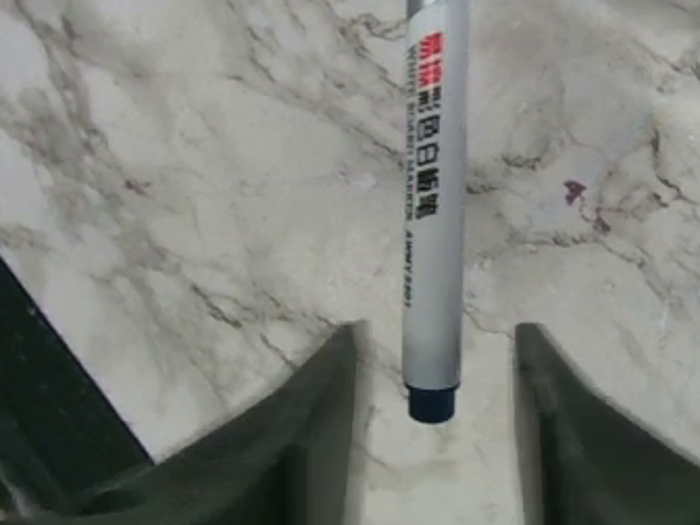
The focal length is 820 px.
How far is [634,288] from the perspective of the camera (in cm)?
28.8

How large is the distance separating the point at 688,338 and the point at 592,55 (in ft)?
0.367

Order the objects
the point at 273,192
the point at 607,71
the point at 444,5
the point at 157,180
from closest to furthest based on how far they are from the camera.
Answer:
the point at 444,5 < the point at 607,71 < the point at 273,192 < the point at 157,180

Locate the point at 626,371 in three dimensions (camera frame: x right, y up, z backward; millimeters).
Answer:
(100, -40, -288)

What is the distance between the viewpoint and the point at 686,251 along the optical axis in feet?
0.920

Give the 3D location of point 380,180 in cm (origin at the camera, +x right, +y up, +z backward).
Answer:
(1.3, 3.4, -33.4)

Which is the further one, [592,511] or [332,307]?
[332,307]

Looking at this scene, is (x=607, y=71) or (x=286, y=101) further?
(x=286, y=101)

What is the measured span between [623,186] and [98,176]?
24.0cm

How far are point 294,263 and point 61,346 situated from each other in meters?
0.126

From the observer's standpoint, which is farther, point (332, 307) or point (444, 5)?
point (332, 307)

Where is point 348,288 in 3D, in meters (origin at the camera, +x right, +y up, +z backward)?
(0.000, -0.010, -0.338)

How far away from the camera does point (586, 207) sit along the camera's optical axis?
29.7cm

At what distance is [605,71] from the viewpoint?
0.296 m

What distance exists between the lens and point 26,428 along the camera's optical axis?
15.84 inches

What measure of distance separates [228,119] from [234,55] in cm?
2.9

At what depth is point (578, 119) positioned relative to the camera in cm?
30.0

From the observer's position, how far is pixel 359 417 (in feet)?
1.091

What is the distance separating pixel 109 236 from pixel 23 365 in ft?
0.245

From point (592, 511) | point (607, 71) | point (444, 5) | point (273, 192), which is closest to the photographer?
point (592, 511)

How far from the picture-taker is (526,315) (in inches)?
12.01

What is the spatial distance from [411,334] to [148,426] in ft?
0.856

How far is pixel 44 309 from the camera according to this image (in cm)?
40.5
